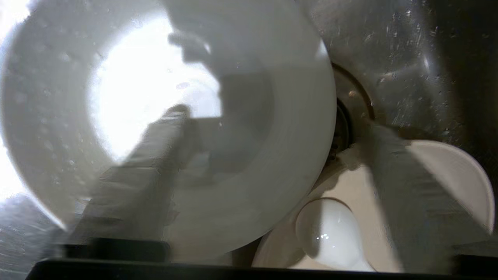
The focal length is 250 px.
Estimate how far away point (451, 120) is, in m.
0.187
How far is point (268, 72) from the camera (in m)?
0.138
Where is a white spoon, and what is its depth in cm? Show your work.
Position in the image: (327, 230)
Edge pixels: (303, 250), (359, 230)
Apparent size = √((359 - 303)² + (250 - 230)²) = 59 px
Real size ≈ 4.8 cm
Distance from the camera = focal length · real size / apparent size = 250 · 4.8 / 59 = 20.3 cm
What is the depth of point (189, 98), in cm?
14.4
